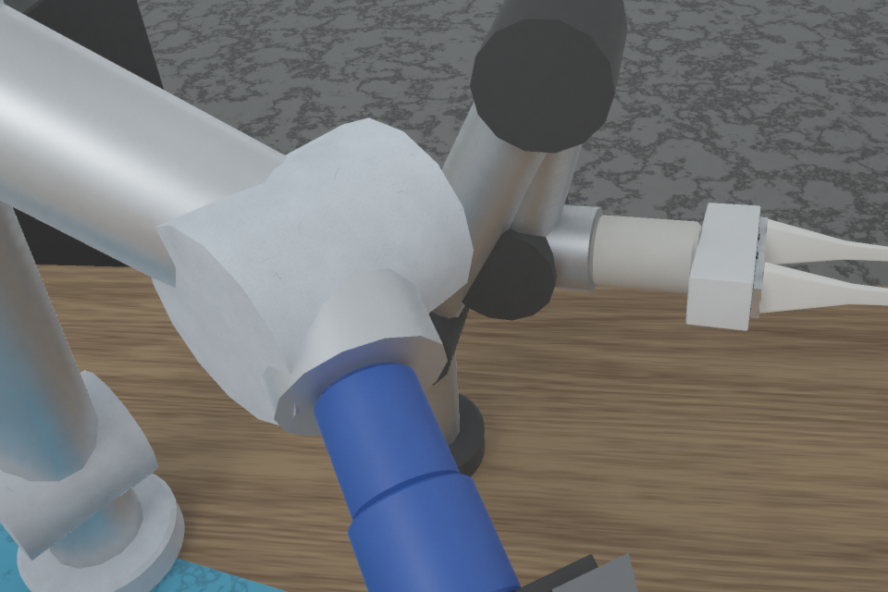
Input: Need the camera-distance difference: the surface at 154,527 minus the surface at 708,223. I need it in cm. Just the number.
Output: 10.3
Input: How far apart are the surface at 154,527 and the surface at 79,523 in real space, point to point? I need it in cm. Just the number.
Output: 8.8
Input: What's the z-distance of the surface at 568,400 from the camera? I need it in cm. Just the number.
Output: 84.5
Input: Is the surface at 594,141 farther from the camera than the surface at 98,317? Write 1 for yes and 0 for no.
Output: 1
